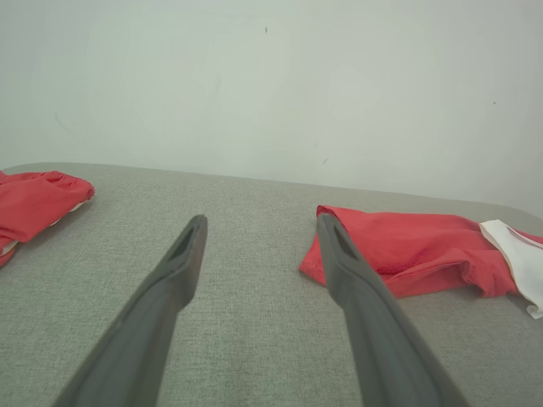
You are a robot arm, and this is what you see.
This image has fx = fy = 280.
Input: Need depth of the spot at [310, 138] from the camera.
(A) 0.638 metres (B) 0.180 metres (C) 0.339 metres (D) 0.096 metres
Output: A
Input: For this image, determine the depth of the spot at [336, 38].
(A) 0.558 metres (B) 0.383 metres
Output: A
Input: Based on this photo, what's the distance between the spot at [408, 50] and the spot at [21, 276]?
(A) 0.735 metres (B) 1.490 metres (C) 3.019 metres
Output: A
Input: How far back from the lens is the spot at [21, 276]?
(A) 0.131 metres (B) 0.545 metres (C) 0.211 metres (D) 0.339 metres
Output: C
